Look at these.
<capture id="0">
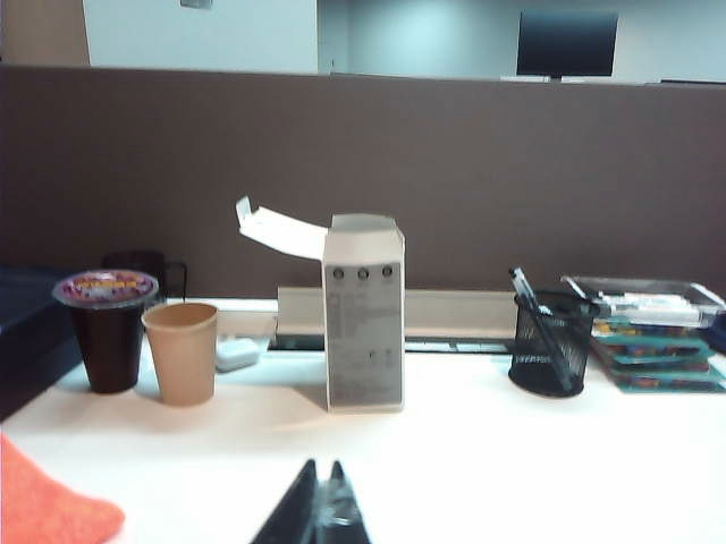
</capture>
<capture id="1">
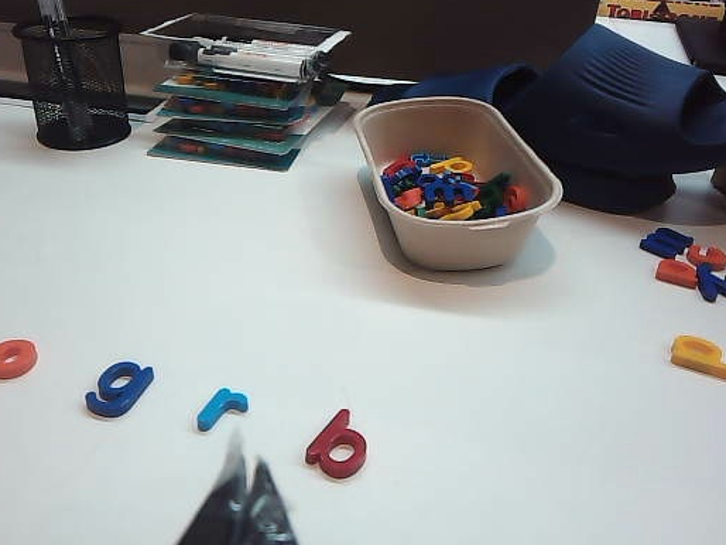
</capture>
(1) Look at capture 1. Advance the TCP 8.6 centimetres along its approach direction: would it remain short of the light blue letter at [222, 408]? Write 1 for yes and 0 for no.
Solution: 1
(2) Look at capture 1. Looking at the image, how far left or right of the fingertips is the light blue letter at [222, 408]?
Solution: Approximately 3.5 centimetres left.
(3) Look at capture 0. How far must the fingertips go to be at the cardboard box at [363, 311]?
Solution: The gap is 40.0 centimetres.
